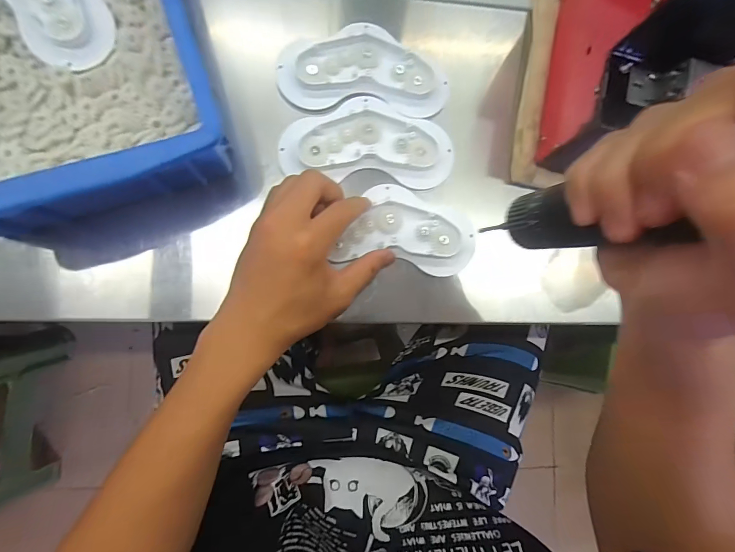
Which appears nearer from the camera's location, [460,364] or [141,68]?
[141,68]

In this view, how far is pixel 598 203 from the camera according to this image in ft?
0.48

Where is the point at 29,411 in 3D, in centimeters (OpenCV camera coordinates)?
(-80.9, 32.5, 87.6)

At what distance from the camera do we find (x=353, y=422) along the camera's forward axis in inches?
17.76

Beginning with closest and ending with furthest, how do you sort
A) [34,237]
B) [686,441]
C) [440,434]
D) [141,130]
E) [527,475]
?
[686,441] → [141,130] → [34,237] → [440,434] → [527,475]

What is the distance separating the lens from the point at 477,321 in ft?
1.52

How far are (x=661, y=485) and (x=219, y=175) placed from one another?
38.7 centimetres

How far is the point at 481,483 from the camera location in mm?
447

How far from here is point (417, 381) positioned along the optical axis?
494 millimetres

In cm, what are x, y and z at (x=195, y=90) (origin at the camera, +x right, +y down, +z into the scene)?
(-10.5, -11.4, 22.5)

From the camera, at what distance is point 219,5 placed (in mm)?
344

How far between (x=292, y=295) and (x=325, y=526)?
8.59 inches

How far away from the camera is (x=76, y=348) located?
976 millimetres

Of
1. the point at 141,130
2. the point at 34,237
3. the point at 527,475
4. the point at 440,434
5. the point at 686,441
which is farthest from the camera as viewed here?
the point at 527,475

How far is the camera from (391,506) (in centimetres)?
33.6

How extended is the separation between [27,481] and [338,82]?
3.997 ft

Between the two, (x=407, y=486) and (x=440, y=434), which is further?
(x=440, y=434)

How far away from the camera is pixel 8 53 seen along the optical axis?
0.28 metres

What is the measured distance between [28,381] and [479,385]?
1.02 meters

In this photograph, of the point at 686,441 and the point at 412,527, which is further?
the point at 412,527

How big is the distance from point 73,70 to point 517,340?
20.67 inches

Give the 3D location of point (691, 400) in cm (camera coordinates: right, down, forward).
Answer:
(16.1, 6.2, 18.2)

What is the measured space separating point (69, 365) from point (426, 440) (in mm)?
993
